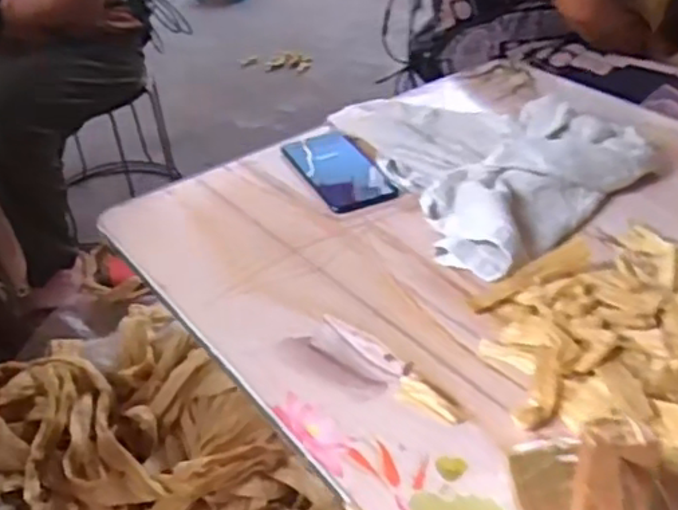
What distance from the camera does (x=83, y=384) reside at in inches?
42.67

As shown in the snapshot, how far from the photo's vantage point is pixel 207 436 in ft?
3.416

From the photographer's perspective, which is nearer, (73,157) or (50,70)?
(50,70)

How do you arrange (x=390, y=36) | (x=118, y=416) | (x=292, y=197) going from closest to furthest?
(x=292, y=197) < (x=118, y=416) < (x=390, y=36)

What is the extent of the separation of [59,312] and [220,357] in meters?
0.831

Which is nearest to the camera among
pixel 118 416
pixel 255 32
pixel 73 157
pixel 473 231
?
pixel 473 231

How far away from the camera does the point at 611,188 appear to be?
0.710 metres

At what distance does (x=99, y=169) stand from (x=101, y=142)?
0.199 ft

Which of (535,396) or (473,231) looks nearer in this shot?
(535,396)

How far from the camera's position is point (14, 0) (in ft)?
3.724

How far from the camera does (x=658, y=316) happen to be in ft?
1.875

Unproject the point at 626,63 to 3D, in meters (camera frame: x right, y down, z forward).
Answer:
(0.424, -0.281, 1.115)

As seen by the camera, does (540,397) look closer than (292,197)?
Yes

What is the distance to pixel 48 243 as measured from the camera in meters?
1.321

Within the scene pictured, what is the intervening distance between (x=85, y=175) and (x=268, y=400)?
1302 mm

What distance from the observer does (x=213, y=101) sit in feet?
6.611

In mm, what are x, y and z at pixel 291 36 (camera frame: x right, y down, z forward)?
(-144, -659, 2283)

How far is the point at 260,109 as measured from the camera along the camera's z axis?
6.589ft

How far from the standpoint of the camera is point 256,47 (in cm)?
223.0

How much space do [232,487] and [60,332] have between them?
1.684 ft

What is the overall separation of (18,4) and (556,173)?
0.869 meters

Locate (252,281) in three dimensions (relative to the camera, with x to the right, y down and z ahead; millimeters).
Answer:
(-73, 22, 642)

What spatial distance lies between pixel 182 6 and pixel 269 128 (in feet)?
3.040
